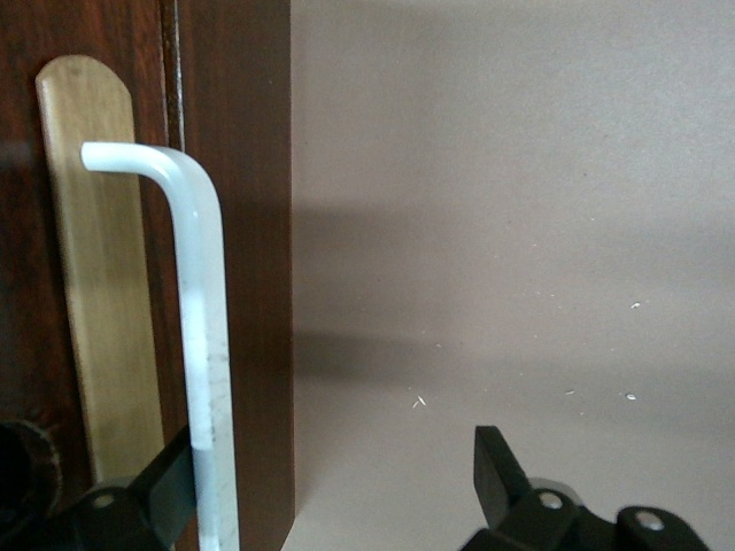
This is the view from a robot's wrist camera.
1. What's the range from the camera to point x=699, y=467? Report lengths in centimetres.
25.3 centimetres
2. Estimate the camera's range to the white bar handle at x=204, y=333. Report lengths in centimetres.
12.0 centimetres
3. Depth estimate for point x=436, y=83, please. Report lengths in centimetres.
23.6 centimetres
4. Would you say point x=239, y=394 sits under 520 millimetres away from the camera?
Yes
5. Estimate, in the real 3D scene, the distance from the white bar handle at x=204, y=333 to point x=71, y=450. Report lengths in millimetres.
50 millimetres
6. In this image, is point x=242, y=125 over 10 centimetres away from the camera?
Yes
